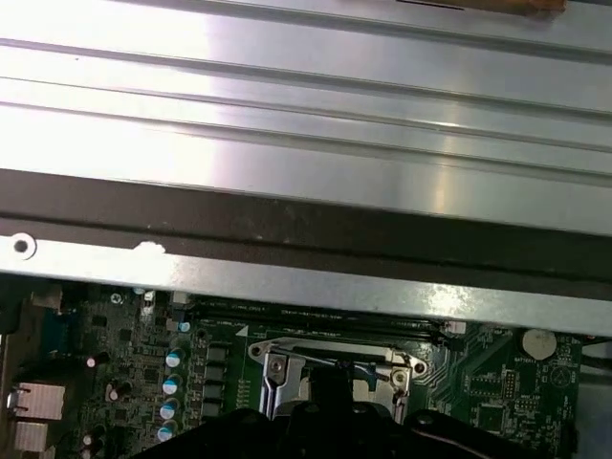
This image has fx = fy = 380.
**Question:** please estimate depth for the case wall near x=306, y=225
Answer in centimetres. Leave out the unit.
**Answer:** 6.7

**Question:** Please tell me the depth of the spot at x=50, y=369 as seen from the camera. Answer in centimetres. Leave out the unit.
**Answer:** 19.9

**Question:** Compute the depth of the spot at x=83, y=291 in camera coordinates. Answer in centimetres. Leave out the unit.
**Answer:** 21.2

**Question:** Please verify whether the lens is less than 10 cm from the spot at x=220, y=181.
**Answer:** nope

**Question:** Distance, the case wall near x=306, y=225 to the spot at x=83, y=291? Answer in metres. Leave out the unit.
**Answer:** 0.194

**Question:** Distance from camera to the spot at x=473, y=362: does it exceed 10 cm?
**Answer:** yep

